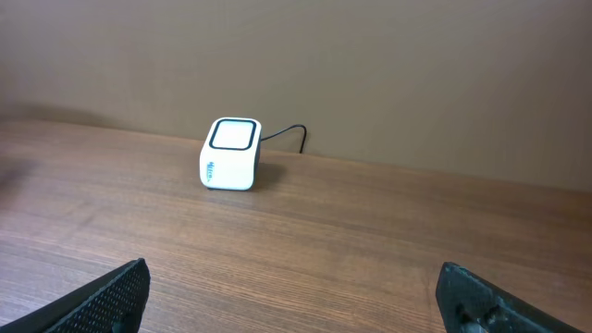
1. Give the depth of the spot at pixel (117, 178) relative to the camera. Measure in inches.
I'd say 20.4in.
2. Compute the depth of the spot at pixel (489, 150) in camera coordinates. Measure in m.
0.563m, roughly.
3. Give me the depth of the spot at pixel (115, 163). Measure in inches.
Around 22.4in.
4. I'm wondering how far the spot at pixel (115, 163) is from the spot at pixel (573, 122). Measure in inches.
The distance is about 32.6in.
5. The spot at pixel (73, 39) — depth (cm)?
Estimated at 66.3cm.
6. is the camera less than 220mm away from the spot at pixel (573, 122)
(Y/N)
N
